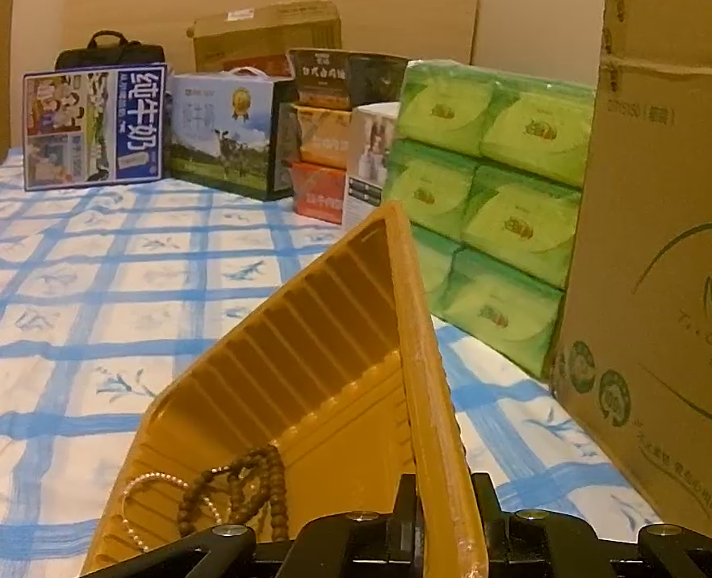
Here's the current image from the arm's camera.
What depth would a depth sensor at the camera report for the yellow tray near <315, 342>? Around 35.0 cm.
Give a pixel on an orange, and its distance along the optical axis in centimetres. Not in the image.
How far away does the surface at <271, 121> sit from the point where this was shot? Around 95.0 cm.
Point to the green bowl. Green bowl not found.
